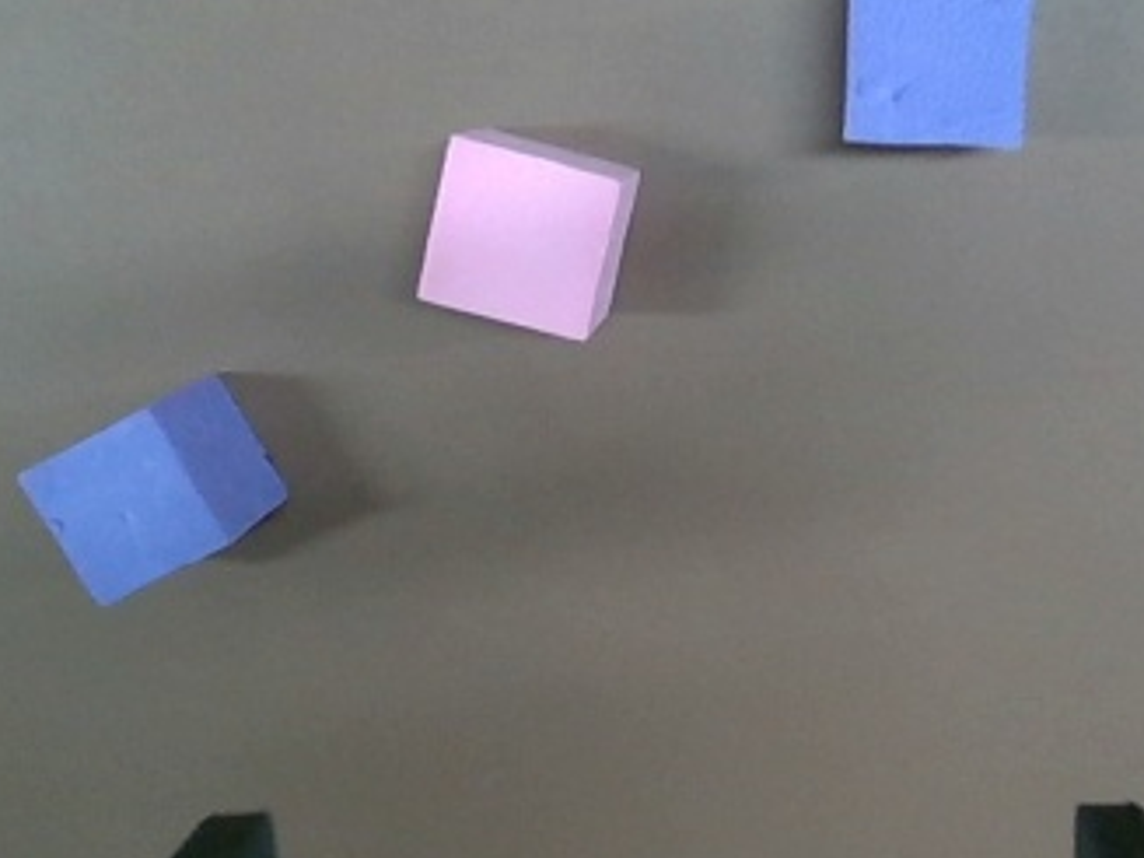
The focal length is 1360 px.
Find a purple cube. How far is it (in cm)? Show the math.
Location: (169, 485)
Opposite edges: (119, 420), (195, 562)
Apparent span = sqrt((195 - 119)^2 + (562 - 420)^2) = 161 px
Real span: about 5.9 cm
Depth = focal length * real span / apparent span = 1360 * 5.9 / 161 = 49.8 cm
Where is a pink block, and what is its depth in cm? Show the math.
Location: (533, 218)
Opposite edges: (435, 211), (622, 257)
Apparent span = sqrt((622 - 435)^2 + (257 - 211)^2) = 193 px
Real span: about 6.7 cm
Depth = focal length * real span / apparent span = 1360 * 6.7 / 193 = 47.2 cm
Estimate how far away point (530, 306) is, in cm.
47.6
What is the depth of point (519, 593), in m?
0.561
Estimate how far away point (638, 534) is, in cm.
55.5
